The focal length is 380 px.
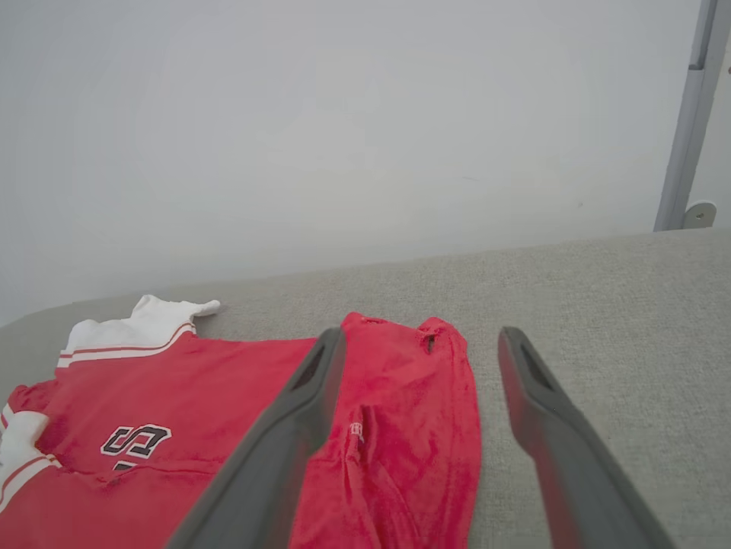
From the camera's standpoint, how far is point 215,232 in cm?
63.2

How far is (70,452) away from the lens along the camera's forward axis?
0.318 meters

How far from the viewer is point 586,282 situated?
303mm

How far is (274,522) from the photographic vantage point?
2.52 inches

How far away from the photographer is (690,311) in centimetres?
25.2

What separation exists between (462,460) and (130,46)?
555mm

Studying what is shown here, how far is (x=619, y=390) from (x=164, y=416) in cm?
33.3

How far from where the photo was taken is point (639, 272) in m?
0.297

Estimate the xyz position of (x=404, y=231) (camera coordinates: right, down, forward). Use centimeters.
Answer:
(6.2, -6.7, 57.3)

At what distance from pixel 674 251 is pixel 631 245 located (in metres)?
0.035

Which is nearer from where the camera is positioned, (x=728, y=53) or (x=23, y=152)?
(x=728, y=53)

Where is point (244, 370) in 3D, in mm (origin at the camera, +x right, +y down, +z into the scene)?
(-99, 79, 326)

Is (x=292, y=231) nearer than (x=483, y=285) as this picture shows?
No

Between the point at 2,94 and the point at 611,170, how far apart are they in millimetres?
813

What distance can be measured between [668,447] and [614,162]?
0.391 m

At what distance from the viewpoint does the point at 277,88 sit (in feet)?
1.534

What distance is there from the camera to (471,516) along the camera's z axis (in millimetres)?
196

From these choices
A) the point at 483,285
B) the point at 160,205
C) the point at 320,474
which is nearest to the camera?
the point at 320,474

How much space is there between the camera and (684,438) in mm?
191

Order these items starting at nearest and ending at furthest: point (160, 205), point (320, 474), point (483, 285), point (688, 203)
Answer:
point (320, 474)
point (483, 285)
point (688, 203)
point (160, 205)

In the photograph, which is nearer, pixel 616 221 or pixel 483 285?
pixel 483 285

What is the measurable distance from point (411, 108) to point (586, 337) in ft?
1.105

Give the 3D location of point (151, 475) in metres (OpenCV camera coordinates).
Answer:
(-0.142, 0.134, 0.266)
